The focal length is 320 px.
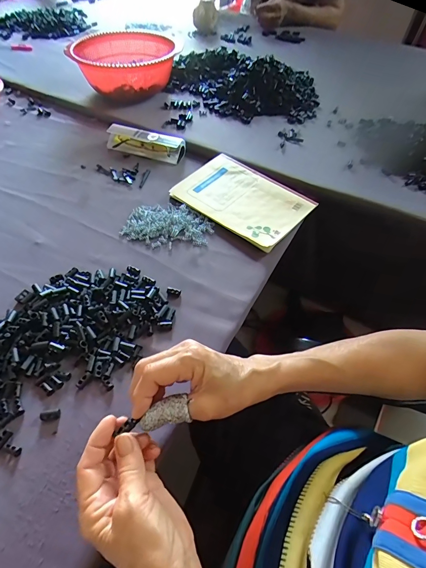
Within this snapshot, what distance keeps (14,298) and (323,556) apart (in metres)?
0.432

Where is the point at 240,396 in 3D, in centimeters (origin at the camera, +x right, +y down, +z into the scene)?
(2.4, 9.9, 28.4)

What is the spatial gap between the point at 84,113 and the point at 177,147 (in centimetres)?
28.7

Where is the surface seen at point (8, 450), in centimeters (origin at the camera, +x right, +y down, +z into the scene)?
(-19.7, 16.0, 31.2)

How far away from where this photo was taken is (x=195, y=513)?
0.437 metres

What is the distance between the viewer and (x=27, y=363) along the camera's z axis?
362 millimetres

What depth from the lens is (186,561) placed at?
0.746 ft

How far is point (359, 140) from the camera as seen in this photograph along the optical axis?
671 mm

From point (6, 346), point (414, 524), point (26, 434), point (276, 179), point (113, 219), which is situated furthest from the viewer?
point (276, 179)

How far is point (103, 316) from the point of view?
39.4 cm

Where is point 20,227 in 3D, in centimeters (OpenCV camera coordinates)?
(-30.5, -9.0, 51.3)

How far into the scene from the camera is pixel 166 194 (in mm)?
570

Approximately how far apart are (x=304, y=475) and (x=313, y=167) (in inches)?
22.41

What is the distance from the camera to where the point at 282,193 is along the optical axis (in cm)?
55.5

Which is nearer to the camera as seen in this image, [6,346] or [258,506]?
[258,506]

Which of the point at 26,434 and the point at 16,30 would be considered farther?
the point at 16,30

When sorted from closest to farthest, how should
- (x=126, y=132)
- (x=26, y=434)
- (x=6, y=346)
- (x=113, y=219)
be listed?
1. (x=26, y=434)
2. (x=6, y=346)
3. (x=113, y=219)
4. (x=126, y=132)

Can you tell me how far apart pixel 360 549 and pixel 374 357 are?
161mm

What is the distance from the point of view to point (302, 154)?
665 mm

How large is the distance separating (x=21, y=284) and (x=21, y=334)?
0.311 feet

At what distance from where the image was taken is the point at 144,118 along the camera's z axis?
0.726 metres

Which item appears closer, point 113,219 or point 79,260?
point 79,260

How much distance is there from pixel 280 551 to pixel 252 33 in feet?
4.447
